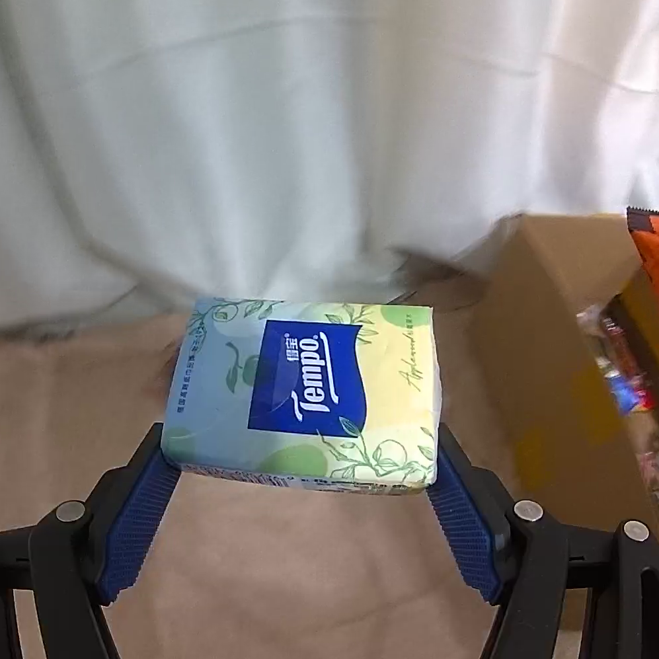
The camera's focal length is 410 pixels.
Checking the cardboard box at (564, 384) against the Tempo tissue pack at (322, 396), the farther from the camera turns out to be the cardboard box.
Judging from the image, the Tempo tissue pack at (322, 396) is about 0.07 m long.
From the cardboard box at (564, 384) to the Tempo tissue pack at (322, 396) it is 0.24 m.
